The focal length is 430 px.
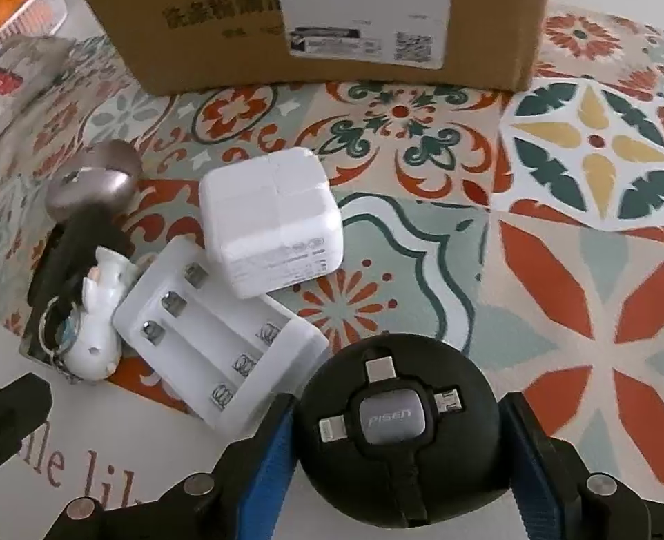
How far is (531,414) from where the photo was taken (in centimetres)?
9.2

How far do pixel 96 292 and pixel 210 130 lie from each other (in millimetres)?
110

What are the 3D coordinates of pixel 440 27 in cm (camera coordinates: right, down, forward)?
(4.3, -10.6, 15.9)

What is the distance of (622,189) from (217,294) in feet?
0.552

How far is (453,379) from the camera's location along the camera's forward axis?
10.1 cm

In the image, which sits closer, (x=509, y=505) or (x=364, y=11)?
(x=509, y=505)

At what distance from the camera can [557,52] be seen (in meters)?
0.193

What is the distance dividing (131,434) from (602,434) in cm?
17.0

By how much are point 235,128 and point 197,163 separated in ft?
0.088

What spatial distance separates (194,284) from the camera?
0.521 feet

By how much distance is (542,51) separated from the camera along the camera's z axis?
0.195 meters

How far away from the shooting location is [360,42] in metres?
0.178

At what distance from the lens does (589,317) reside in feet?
0.412

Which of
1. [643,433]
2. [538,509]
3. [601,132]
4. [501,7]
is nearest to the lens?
[538,509]

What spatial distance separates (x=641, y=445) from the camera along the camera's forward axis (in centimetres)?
10.1

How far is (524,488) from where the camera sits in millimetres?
80

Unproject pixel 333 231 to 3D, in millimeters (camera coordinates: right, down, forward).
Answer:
(0, -12, 133)

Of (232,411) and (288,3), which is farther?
(288,3)

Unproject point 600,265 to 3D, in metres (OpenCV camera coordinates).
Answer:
(0.097, -0.003, 0.133)

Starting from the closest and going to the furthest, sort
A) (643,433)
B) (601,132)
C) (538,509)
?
(538,509)
(643,433)
(601,132)

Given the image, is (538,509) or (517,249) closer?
(538,509)

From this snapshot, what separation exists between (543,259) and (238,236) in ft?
0.344

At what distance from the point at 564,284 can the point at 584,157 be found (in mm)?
66
